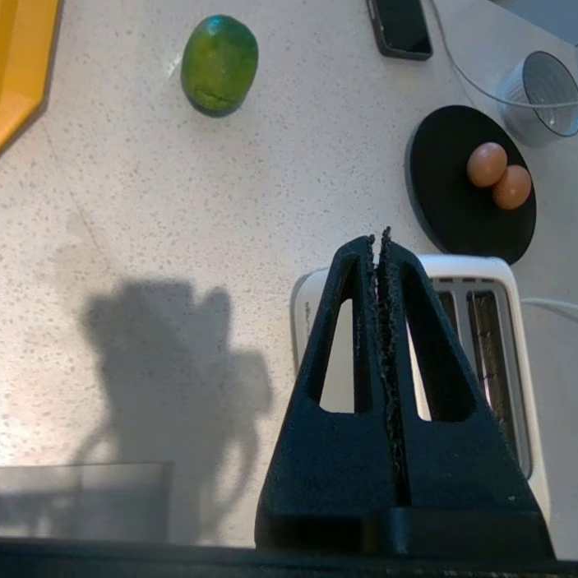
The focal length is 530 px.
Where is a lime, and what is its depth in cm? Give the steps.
Position in the image: (219, 57)
Edge pixels: (203, 112), (234, 19)
Span in the image = sqrt((234 - 203)**2 + (112 - 19)**2) = 98 px
Actual span ~ 7.8 cm
Depth = focal length * actual span / span in the image = 530 * 7.8 / 98 = 42.2 cm
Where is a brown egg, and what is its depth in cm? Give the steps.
Position in the image: (487, 164)
Edge pixels: (471, 180), (503, 148)
Span in the image = sqrt((503 - 471)**2 + (180 - 148)**2) = 45 px
Actual span ~ 4.9 cm
Depth = focal length * actual span / span in the image = 530 * 4.9 / 45 = 57.7 cm
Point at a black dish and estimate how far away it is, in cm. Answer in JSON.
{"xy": [472, 229], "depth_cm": 57.2}
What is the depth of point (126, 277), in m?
0.407
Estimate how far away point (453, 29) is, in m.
0.647
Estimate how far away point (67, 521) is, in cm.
36.1
